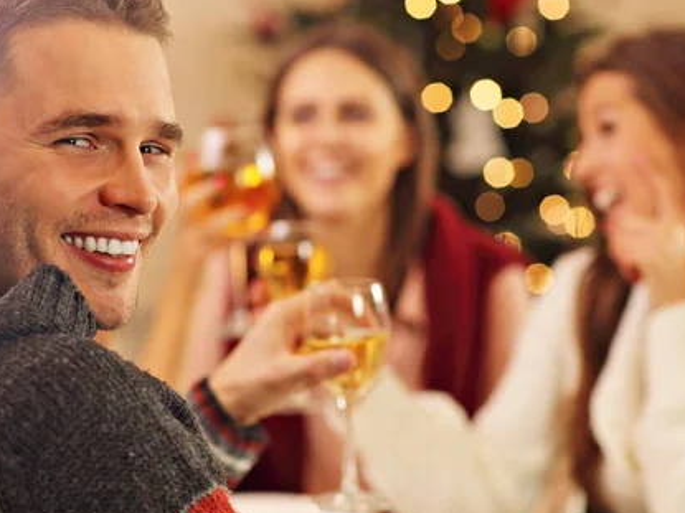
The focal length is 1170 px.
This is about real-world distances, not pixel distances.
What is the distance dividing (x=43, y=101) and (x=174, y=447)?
0.19 metres

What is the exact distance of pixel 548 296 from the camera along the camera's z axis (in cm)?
214

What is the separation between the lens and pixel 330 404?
67.2 inches

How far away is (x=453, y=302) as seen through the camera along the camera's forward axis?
2413 mm

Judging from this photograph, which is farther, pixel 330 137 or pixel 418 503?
pixel 330 137

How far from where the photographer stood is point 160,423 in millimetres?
587

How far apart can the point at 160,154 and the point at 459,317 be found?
177 centimetres

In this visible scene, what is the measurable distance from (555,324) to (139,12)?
1.51 m

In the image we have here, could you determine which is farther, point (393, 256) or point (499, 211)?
point (499, 211)

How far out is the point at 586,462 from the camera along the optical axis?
1.85 meters

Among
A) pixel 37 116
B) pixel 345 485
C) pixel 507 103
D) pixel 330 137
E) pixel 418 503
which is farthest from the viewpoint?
pixel 507 103

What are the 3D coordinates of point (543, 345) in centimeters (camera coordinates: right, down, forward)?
(35, 16, 204)

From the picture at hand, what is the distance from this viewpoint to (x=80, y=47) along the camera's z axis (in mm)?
625

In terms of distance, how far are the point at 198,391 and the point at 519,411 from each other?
35.5 inches

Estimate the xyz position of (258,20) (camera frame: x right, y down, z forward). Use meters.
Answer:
(-0.33, -0.93, 4.63)

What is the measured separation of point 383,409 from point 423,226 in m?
0.84

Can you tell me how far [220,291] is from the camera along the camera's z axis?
2422 mm

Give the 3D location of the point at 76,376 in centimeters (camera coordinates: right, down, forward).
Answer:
(-13, 6, 58)

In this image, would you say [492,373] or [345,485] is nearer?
[345,485]

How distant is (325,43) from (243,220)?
1.95 ft

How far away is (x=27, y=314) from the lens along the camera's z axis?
23.3 inches

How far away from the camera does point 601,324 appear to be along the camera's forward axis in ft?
6.54

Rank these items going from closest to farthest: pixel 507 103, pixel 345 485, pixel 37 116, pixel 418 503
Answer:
pixel 37 116 < pixel 345 485 < pixel 418 503 < pixel 507 103
